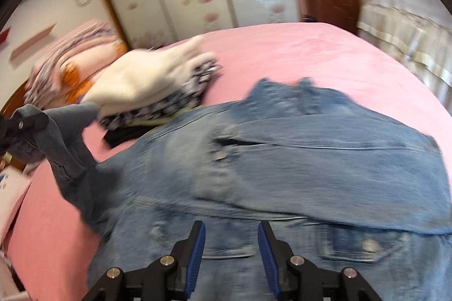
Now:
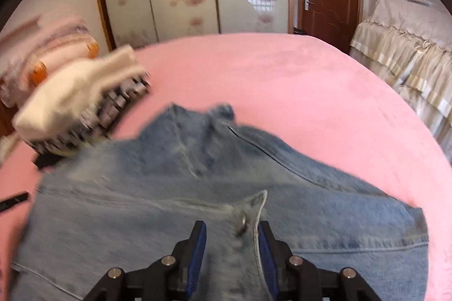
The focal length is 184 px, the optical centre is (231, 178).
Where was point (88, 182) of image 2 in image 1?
[210, 132]
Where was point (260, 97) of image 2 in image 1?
[319, 75]
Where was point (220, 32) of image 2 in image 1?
[238, 25]
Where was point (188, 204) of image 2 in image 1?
[313, 131]
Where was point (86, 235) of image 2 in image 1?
[232, 165]
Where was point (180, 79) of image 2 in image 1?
[242, 64]
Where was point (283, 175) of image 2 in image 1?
[356, 116]
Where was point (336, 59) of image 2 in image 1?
[355, 44]
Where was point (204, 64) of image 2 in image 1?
[254, 52]
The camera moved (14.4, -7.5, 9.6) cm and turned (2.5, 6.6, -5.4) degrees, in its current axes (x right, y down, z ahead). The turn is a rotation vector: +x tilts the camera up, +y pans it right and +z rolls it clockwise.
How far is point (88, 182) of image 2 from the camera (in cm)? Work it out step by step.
In image 1: (210, 132)
Lens distortion: too large to triangulate
Depth ≈ 20.6 cm
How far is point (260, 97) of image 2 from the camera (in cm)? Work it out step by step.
In image 1: (319, 75)
Lens distortion: too large to triangulate
Depth ≈ 30.7 cm
